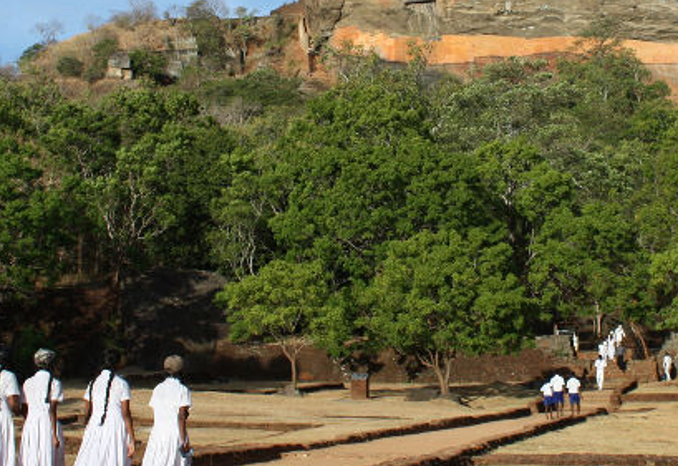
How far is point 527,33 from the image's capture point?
65.4 meters

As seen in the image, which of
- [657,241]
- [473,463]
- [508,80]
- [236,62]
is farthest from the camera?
[236,62]

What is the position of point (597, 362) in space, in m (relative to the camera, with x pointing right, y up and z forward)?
(7.17, -3.60, 29.24)

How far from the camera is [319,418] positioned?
19.8 m

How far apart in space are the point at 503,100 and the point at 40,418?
40.1 meters

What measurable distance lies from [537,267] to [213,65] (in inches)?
2138

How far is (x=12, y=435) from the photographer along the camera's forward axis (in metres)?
8.65

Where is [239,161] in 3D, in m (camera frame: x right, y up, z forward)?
(-3.20, 2.35, 35.28)

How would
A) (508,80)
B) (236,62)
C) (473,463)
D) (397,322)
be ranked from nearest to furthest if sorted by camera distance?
(473,463) → (397,322) → (508,80) → (236,62)

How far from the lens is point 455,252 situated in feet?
82.0

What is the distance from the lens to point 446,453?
13.3m

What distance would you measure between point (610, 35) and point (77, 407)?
50.8 m

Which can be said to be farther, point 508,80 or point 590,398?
point 508,80

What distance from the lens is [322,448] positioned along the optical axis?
15.0 metres

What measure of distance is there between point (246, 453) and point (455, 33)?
181 ft

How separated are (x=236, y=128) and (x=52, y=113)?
38.2 ft

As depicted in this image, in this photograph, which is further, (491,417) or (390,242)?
(390,242)

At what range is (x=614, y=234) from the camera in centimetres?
2775

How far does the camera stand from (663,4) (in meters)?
64.2

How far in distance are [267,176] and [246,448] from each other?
18.9 m

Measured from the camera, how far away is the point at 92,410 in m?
8.71

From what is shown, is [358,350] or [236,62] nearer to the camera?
[358,350]

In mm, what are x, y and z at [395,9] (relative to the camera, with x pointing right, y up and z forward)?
(3576, 14362, 67516)
